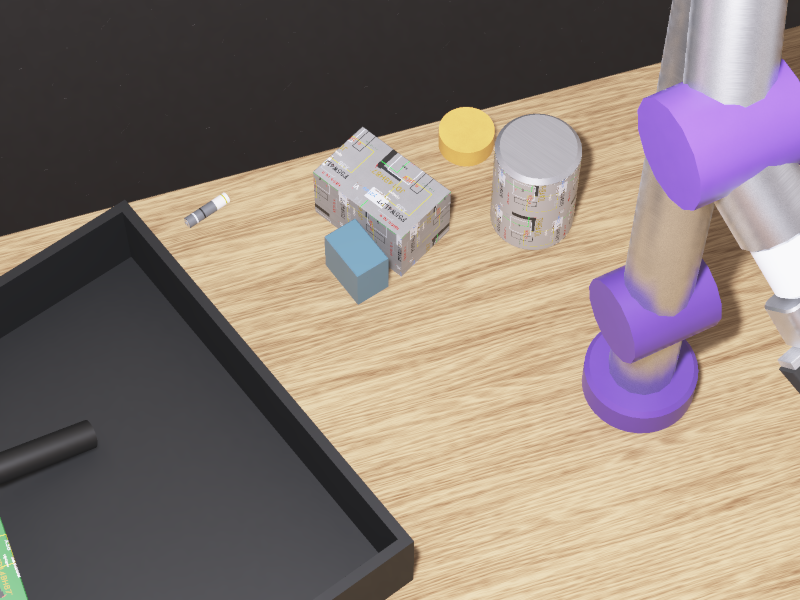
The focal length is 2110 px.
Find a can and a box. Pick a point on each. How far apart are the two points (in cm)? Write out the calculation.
Can: pixel (535, 181), depth ≈ 176.9 cm
Box: pixel (383, 198), depth ≈ 181.2 cm
Offset in the image plane ≈ 12.8 cm
Depth offset = 181.2 - 176.9 = 4.3 cm
Total distance = √(offset in the image plane² + depth offset²) = √(12.8² + 4.3²) = 13.5 cm
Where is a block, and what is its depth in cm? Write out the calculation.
Location: (356, 261)
Edge pixels: (333, 231), (380, 290)
Size in pixels = √((380 - 333)² + (290 - 231)²) = 75 px
Actual size ≈ 6.6 cm
Depth = focal length · actual size / size in pixels = 2110 · 6.6 / 75 = 185.7 cm
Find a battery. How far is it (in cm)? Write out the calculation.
Location: (206, 210)
Edge pixels: (186, 223), (227, 196)
Size in pixels = √((227 - 186)² + (223 - 196)²) = 49 px
Actual size ≈ 4.4 cm
Depth = focal length · actual size / size in pixels = 2110 · 4.4 / 49 = 189.5 cm
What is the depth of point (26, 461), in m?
1.713
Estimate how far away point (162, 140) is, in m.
2.354
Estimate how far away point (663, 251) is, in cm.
156.0
